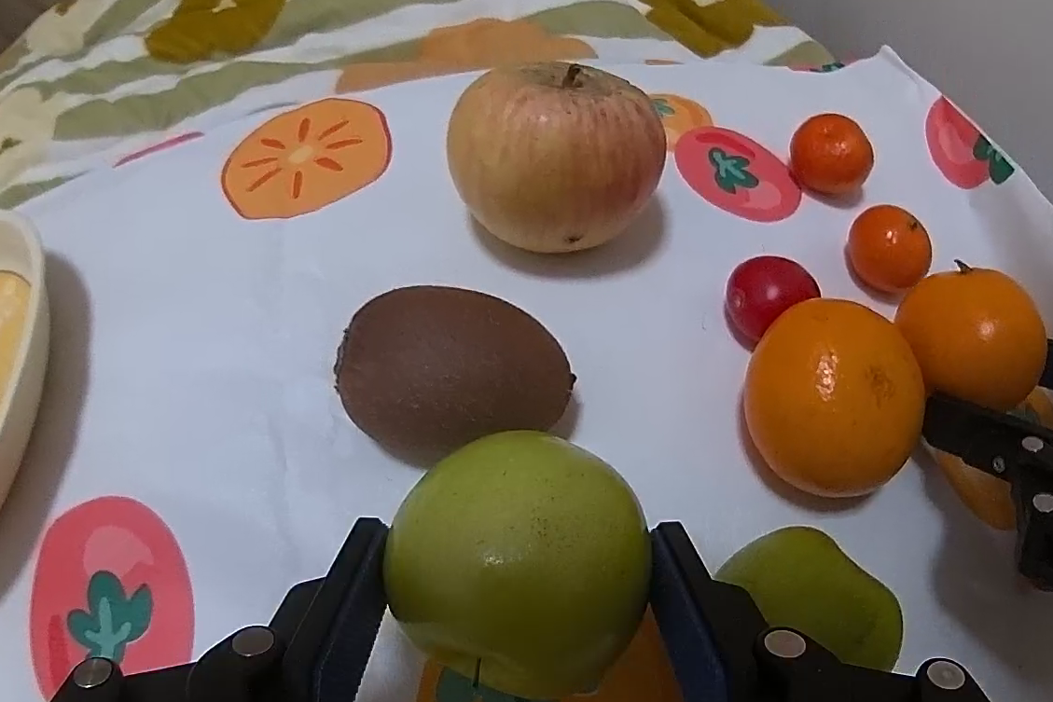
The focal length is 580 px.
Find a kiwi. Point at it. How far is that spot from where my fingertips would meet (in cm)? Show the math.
Where the fingertips would meet: pixel (518, 535), depth ≈ 13.1 cm
Kiwi: pixel (438, 368), depth ≈ 14.3 cm
Forward = object depth - fingertip depth = 14.3 - 13.1 = 1.2 cm
Right of the fingertips ≈ -2.0 cm
Down from the fingertips ≈ -3.9 cm
Straight-line distance = √(forward² + right² + down²) = √(1.2² + (-2.0)² + (-3.9)²) = 4.5 cm
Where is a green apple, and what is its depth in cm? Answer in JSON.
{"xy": [516, 557], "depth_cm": 9.2}
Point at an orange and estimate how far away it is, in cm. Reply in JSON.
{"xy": [832, 398], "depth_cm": 13.2}
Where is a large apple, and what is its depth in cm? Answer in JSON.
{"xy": [552, 149], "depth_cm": 15.4}
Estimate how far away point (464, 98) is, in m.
0.168
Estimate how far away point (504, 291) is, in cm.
19.6
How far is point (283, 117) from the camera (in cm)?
24.8
